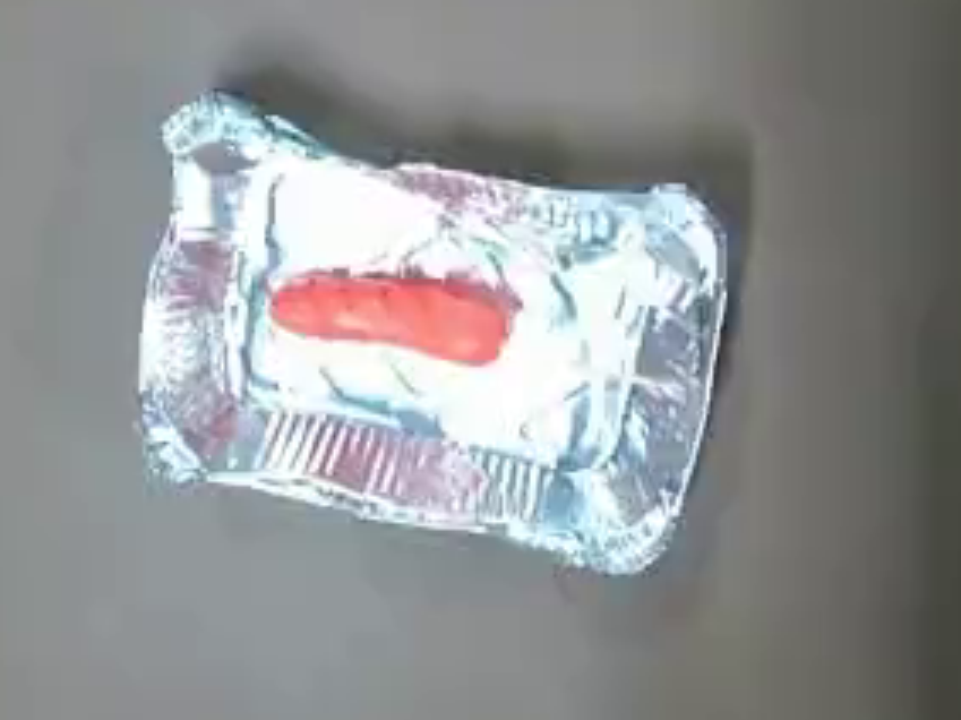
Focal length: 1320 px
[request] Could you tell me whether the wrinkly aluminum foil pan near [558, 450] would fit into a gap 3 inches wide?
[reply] no
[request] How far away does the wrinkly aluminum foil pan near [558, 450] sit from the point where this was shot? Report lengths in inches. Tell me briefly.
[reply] Measured from the camera, the wrinkly aluminum foil pan near [558, 450] is 21.6 inches away.
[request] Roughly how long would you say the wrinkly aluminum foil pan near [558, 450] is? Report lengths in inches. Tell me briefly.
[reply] The estimated length of the wrinkly aluminum foil pan near [558, 450] is 8.7 inches.
